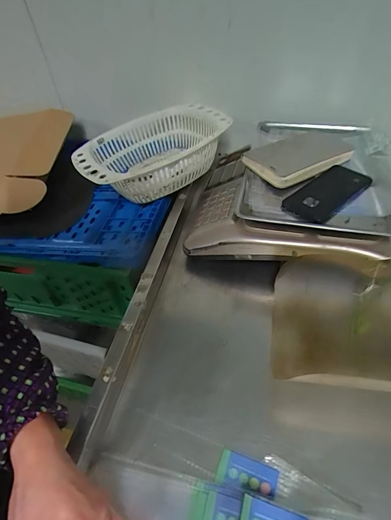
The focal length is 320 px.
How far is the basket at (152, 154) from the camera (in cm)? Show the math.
Edges: (92, 182), (232, 119)
Physical size parallel to the image plane ≈ 31.4 cm
Size in the image = √((232 − 92)² + (182 − 119)²) = 154 px
Distance from the camera = focal length × physical size / size in the image = 320 × 31.4 / 154 = 65.2 cm
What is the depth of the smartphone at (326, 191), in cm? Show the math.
Edges: (296, 217), (360, 173)
Physical size parallel to the image plane ≈ 12.7 cm
Size in the image = √((360 − 296)² + (217 − 173)²) = 78 px
Distance from the camera = focal length × physical size / size in the image = 320 × 12.7 / 78 = 52.1 cm
